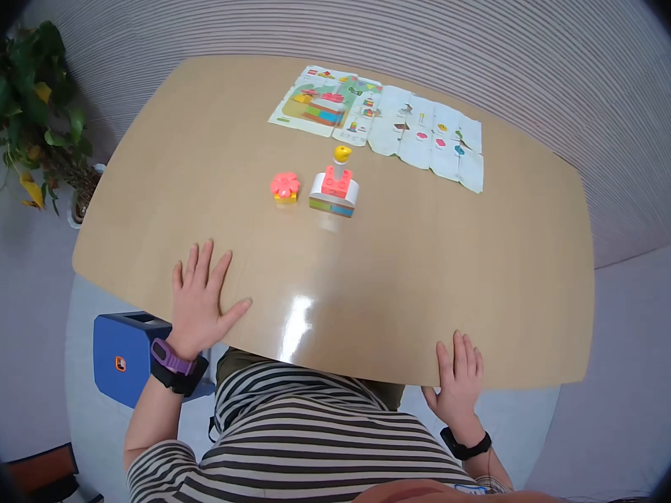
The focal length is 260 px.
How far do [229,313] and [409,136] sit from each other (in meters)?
0.42

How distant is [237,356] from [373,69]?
2.187ft

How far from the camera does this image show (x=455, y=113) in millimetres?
459

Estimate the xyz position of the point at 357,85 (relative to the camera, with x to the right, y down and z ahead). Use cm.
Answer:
(4.6, -34.5, 45.4)

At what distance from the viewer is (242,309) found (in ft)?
1.07

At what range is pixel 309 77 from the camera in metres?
0.45

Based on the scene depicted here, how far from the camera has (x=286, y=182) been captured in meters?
0.34

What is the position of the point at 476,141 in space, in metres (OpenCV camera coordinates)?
(0.295, -0.230, 0.445)

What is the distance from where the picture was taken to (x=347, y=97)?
1.441 feet

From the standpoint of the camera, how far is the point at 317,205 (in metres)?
0.36

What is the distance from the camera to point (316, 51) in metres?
0.44

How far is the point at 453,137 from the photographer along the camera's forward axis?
43.9 centimetres

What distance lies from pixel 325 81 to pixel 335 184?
11.93 inches

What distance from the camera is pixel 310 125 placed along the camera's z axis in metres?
0.42

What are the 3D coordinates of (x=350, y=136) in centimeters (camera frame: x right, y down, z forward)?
(2.6, -20.0, 41.6)

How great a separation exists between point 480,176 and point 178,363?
1.872ft
